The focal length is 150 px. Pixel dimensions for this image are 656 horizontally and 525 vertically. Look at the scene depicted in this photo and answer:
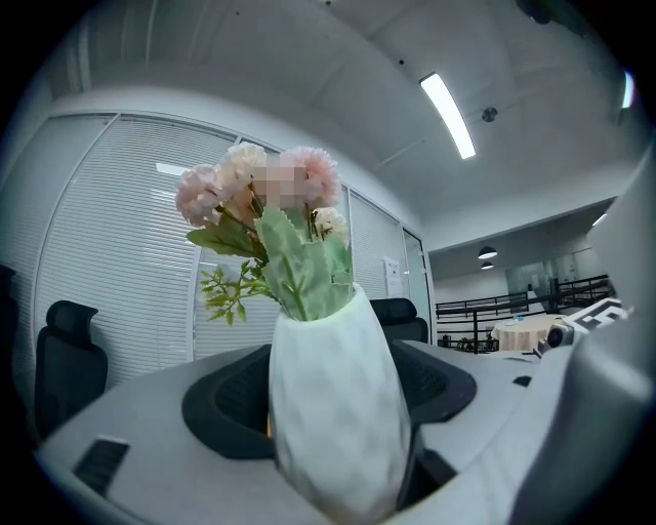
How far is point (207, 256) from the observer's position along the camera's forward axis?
2.190 ft

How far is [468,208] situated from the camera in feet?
7.01

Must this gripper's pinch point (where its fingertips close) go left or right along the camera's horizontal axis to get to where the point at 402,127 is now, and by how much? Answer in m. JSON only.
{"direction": "right", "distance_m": 1.040}

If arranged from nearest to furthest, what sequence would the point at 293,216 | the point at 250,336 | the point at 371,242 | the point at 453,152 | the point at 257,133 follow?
the point at 293,216, the point at 250,336, the point at 257,133, the point at 371,242, the point at 453,152

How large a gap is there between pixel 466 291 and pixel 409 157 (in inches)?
222.50

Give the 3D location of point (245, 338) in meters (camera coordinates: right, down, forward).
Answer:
(-0.437, 0.387, 0.701)

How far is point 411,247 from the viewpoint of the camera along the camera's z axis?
2.31m

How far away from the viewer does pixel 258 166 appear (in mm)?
81

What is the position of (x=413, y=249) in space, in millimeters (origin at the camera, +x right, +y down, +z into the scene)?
(1389, -247, 2371)

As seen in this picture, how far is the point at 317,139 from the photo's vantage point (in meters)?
1.39

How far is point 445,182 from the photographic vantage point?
2439 mm

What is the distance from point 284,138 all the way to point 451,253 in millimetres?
6567

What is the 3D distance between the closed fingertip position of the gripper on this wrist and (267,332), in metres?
0.82

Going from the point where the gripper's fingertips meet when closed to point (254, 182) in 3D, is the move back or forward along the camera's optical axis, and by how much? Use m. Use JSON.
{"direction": "back", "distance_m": 0.028}

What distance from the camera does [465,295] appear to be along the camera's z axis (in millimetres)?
4857

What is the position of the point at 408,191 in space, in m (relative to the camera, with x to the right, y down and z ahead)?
(1.561, -1.456, 2.704)

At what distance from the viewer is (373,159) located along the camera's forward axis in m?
2.08

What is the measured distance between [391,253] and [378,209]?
56.9 cm

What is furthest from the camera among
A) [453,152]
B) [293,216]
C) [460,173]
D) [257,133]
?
[460,173]

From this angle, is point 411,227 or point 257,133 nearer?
point 257,133

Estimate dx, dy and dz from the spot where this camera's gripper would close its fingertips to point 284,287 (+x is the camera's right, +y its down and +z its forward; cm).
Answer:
(-3.0, -4.2, -3.8)

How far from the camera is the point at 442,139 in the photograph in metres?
1.69

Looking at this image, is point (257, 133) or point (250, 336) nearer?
point (250, 336)

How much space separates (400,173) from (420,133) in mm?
806

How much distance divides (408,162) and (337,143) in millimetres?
1402

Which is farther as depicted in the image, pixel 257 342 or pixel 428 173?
pixel 428 173

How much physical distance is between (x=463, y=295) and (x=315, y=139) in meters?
6.99
